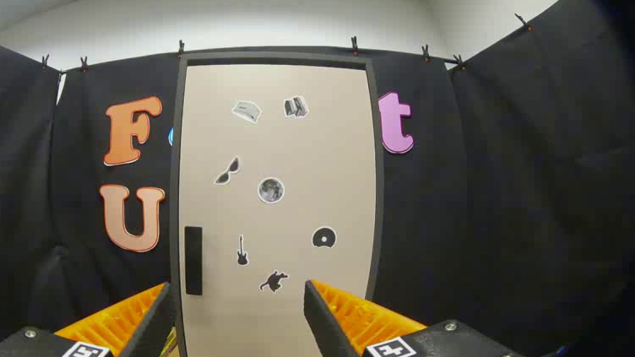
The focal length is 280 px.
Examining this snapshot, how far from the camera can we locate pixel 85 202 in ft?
2.932

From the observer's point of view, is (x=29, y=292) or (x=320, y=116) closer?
(x=320, y=116)

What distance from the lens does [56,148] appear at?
2.795 feet

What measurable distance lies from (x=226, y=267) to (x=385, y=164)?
862mm

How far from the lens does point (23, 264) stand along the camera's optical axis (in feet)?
1.923

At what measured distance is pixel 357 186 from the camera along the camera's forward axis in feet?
1.596

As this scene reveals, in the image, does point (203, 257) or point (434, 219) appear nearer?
point (203, 257)

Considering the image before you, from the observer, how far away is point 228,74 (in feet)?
1.481

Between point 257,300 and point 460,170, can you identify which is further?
point 460,170

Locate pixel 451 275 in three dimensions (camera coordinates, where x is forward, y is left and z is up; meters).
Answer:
(1.068, -0.635, -0.481)

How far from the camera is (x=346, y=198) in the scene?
481 mm

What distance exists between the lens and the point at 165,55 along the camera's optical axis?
1.035m

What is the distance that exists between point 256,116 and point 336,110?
0.476ft

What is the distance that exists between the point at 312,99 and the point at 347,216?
24.4 centimetres

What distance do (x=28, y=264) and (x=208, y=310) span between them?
1005 millimetres

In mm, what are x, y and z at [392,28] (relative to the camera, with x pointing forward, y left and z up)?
(1902, -713, 1359)

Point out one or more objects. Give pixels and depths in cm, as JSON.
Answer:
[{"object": "dark vertical handle", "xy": [193, 260], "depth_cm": 41.1}, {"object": "shoe cabinet", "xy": [277, 219], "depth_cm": 45.5}]

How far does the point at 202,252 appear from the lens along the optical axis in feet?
1.391
